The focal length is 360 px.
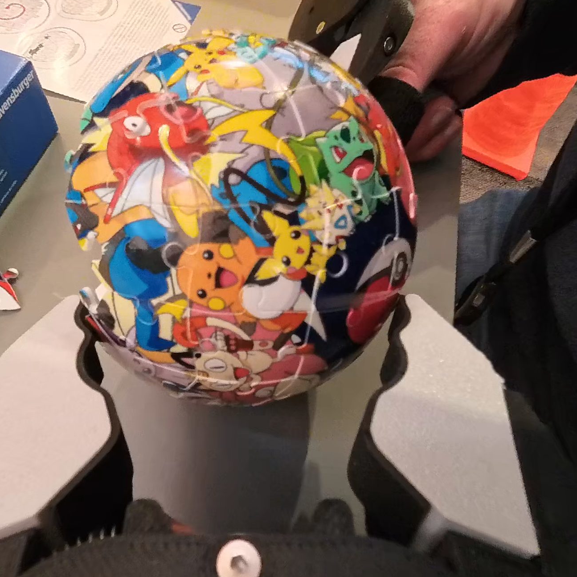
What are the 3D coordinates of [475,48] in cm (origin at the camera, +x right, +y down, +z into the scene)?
(9.4, -12.4, 21.4)

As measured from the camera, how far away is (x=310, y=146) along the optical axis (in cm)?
8.7

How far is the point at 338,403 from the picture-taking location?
0.190 m

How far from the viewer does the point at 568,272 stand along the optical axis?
0.667 feet

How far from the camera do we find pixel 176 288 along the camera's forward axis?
0.269 feet

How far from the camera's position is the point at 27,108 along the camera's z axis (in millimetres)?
201

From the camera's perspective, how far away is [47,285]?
184mm

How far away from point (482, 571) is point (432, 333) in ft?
0.196

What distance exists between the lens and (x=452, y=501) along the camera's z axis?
62 millimetres

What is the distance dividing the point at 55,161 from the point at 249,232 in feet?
0.704

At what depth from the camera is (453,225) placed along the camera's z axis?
26.6 cm

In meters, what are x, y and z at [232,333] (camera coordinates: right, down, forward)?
(-0.015, 0.011, 0.087)

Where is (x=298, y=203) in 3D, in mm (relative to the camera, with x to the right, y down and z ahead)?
(1, -19, 85)

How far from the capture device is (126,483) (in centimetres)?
6.9
